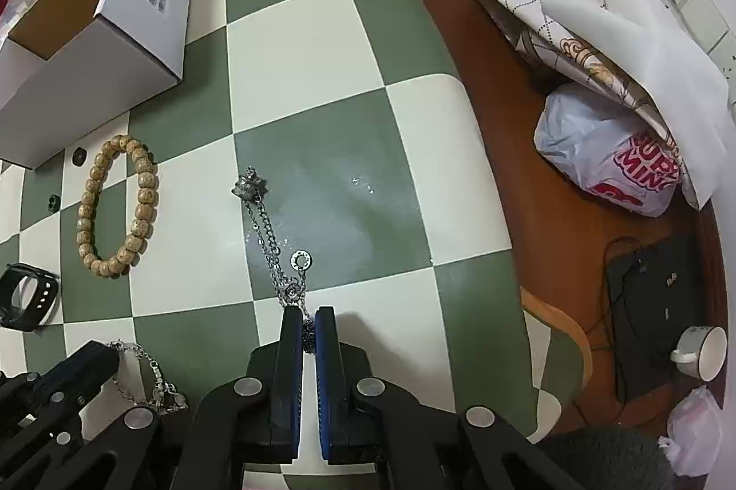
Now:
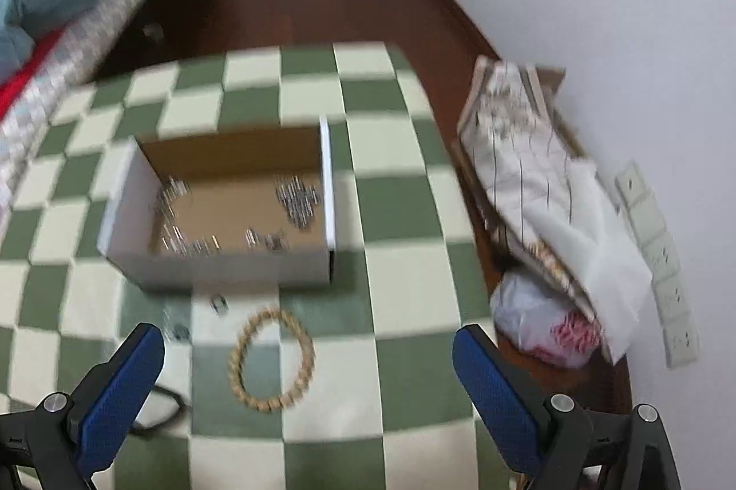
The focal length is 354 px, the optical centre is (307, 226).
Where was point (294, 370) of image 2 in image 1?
[134, 211]
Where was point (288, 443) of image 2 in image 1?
[136, 314]
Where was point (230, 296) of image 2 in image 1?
[89, 144]
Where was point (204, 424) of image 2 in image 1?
[70, 305]
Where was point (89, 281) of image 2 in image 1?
[7, 187]
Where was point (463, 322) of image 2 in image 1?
[389, 81]
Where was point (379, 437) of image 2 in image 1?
[248, 307]
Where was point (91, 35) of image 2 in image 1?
out of view
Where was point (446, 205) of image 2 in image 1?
out of view
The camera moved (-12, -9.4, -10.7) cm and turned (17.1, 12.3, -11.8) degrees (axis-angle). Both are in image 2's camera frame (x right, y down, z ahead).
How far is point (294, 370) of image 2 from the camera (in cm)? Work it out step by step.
In image 1: (134, 211)
Lens distortion: too large to triangulate
Estimated depth: about 26.0 cm
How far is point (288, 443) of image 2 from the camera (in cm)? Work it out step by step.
In image 1: (136, 314)
Lens distortion: too large to triangulate
Estimated depth: about 23.2 cm
